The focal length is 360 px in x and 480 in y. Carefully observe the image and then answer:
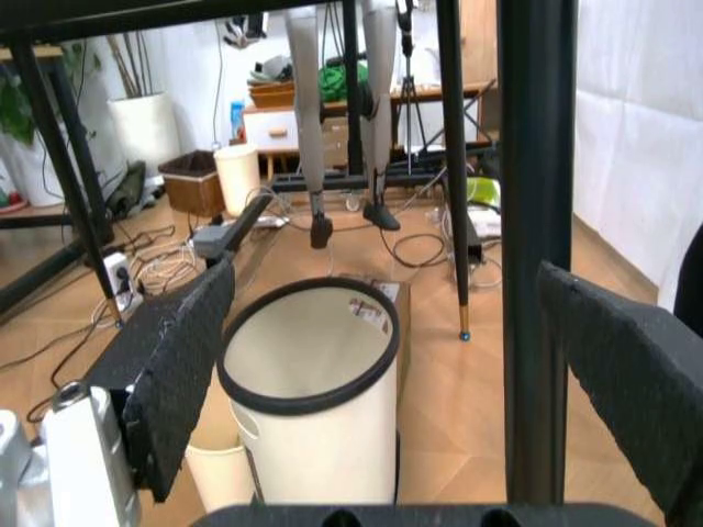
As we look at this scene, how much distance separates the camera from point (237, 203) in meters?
1.928

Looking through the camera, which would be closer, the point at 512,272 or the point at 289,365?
the point at 512,272

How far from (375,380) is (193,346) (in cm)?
31.7

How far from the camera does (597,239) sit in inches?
54.89

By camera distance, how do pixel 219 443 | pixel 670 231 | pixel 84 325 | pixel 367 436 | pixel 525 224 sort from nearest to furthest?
pixel 525 224 → pixel 367 436 → pixel 219 443 → pixel 670 231 → pixel 84 325

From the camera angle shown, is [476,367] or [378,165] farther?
[378,165]

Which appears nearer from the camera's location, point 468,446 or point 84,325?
point 468,446

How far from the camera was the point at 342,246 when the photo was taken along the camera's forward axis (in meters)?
1.634

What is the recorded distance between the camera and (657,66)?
1.021 m

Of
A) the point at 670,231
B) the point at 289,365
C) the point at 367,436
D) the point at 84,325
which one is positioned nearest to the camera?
the point at 367,436

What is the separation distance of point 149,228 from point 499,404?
1.931 m

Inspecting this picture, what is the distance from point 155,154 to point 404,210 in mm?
1737

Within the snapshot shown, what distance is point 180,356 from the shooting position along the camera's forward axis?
3.07 inches

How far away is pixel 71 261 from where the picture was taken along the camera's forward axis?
1699 mm

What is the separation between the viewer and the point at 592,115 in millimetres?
1333

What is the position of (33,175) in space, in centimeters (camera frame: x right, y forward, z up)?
(-222.5, 245.7, 47.5)

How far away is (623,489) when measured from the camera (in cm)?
70.2

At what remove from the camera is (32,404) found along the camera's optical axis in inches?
40.59

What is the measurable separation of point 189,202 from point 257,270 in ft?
2.699

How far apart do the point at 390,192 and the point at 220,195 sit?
992 millimetres

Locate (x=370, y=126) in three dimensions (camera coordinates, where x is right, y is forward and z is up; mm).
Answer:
(71, 1169, 342)

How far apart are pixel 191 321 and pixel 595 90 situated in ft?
5.350

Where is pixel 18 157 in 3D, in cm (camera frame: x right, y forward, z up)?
(-229.2, 241.5, 55.8)
